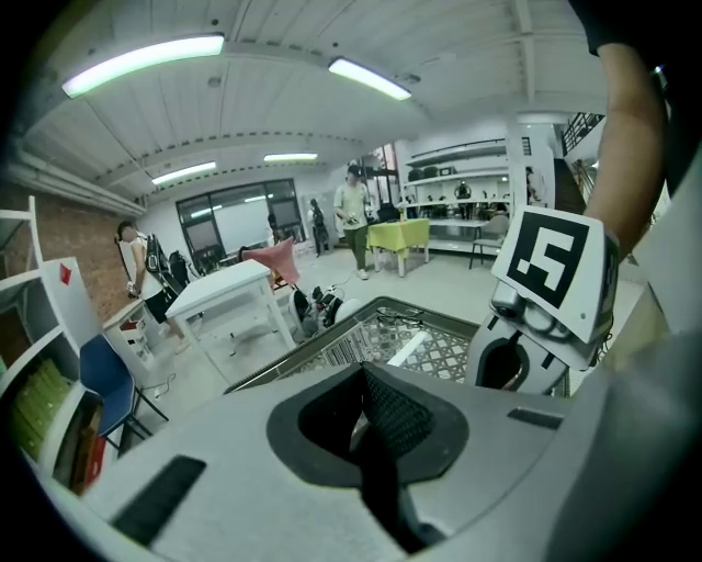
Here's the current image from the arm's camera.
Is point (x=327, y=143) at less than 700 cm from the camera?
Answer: yes
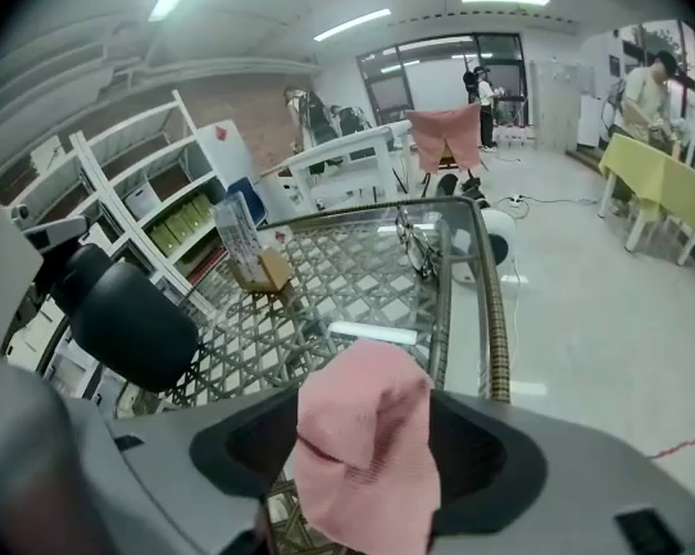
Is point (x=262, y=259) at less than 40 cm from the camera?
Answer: yes
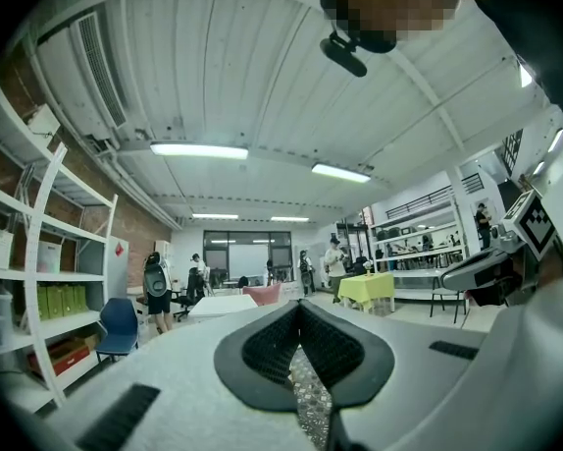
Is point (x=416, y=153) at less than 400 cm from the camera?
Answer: yes
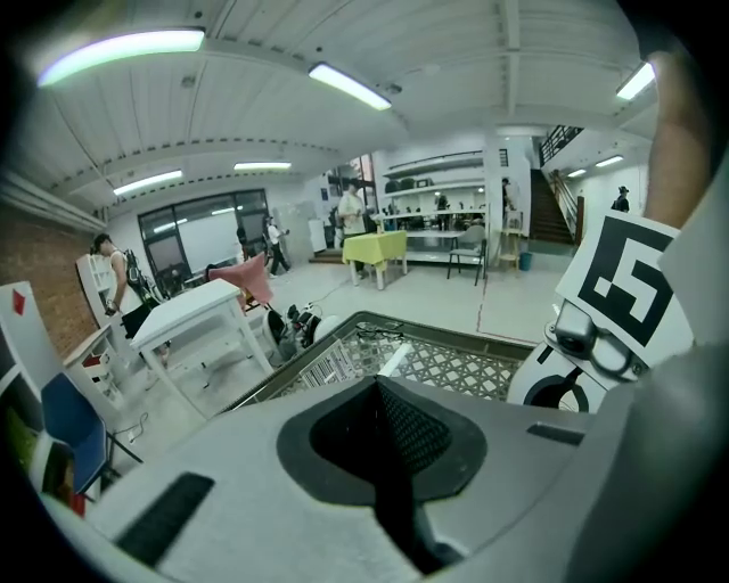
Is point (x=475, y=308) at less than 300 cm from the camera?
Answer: yes
